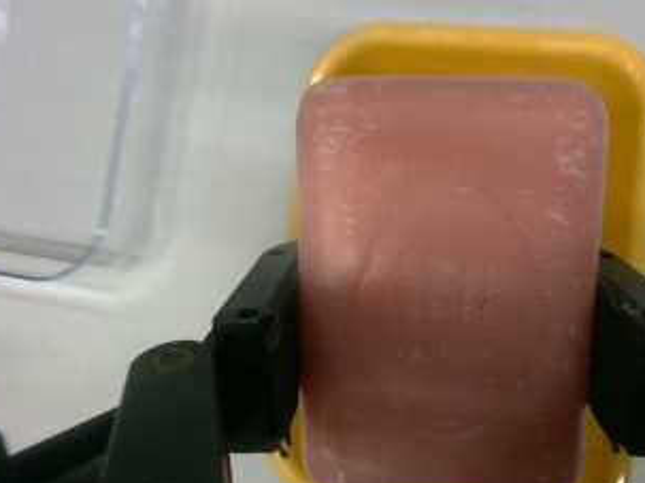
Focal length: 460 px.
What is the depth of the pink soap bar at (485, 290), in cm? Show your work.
Actual span ~ 4.5 cm
Endpoints: (301, 290), (594, 290)
Apparent span = 594 - 301 = 293 px
Distance = focal length * actual span / apparent span = 460 * 4.5 / 293 = 7.1 cm
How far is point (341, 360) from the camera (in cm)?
7.3
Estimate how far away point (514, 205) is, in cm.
6.7
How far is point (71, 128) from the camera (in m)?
0.17
